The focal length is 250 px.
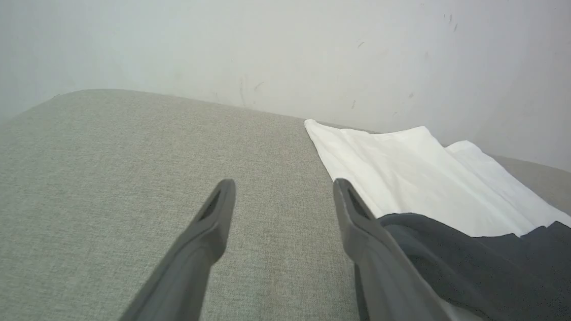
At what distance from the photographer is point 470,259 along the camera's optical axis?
0.637 ft

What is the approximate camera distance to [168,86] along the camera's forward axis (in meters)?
0.581

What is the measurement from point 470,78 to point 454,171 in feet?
1.105

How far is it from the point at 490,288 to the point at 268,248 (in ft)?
0.561

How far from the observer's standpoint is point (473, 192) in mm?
311

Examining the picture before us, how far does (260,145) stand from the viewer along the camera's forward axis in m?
0.324

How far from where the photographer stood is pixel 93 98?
1.294 ft

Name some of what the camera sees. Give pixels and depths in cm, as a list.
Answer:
- garment [417,177]: 31.8 cm
- folded sleeve [503,268]: 18.7 cm

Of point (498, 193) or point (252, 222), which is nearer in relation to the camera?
point (252, 222)

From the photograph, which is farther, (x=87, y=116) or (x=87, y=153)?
(x=87, y=116)

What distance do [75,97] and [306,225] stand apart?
41.9 centimetres

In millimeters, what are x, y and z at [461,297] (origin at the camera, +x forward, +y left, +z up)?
(167, -120, -95)

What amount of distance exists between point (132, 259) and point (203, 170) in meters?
0.106

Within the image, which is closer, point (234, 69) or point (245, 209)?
point (245, 209)

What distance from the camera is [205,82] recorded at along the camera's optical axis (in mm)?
572

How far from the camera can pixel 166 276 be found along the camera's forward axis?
0.206ft

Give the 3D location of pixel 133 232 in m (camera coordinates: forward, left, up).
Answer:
(0.198, 0.118, -0.056)

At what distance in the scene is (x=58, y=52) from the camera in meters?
0.539
